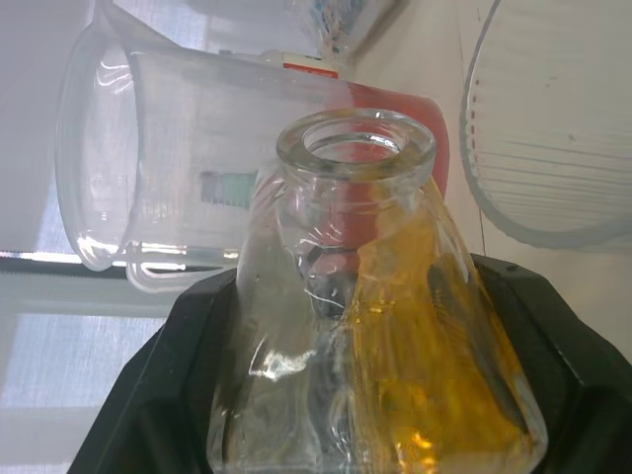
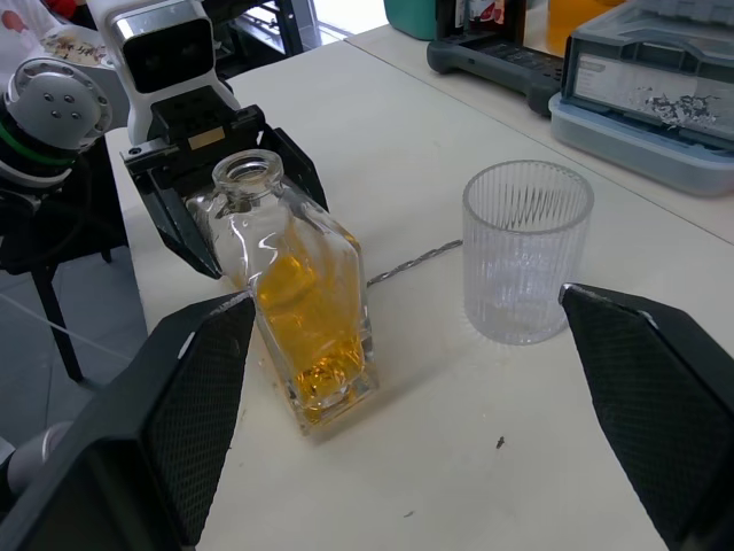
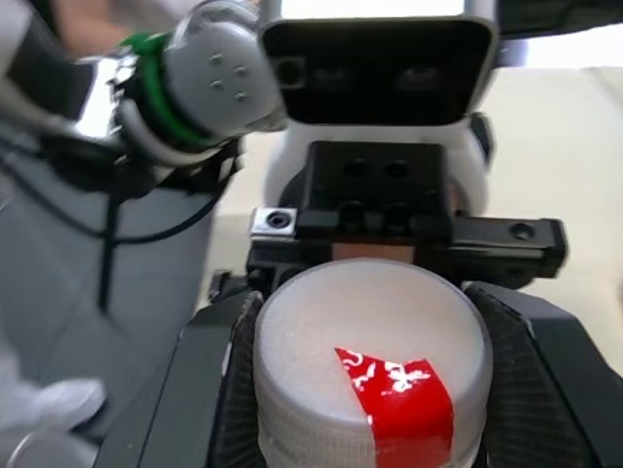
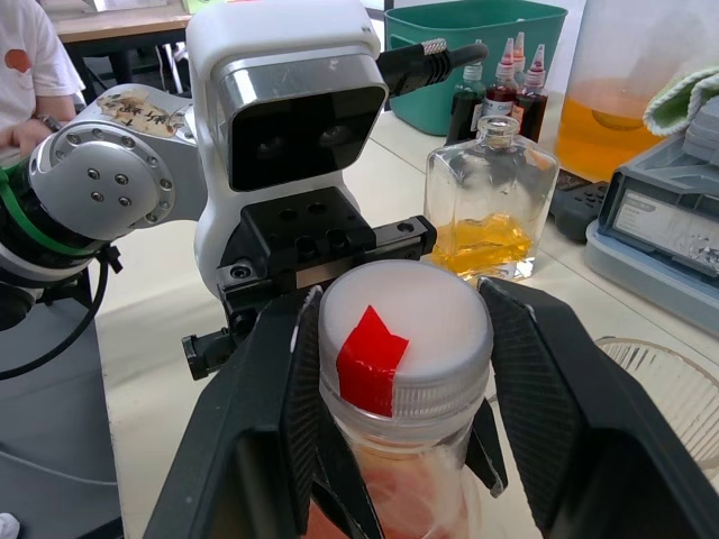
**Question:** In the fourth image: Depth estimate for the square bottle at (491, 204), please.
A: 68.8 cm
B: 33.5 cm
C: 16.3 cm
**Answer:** B

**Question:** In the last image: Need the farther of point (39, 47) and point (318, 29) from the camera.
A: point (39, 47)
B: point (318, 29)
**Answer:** A

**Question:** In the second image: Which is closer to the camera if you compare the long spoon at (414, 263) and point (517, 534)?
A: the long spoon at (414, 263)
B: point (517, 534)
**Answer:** B

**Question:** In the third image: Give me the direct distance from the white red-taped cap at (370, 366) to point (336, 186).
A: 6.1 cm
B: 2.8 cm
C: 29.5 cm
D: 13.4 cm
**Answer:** A

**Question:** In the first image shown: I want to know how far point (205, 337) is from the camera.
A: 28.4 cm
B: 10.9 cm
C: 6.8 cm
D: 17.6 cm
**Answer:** C

